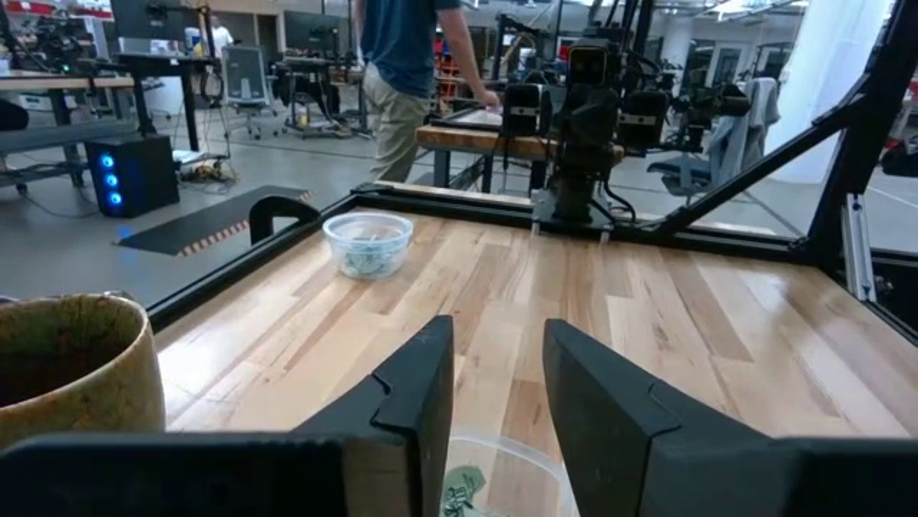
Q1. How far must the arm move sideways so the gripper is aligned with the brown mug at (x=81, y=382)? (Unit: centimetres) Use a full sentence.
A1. To line the gripper up with the brown mug at (x=81, y=382), it needs to move 16.7cm to the left.

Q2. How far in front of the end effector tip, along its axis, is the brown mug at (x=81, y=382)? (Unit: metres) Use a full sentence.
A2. Measured along the approach axis, the fingertips are short of the brown mug at (x=81, y=382) by 0.064m.

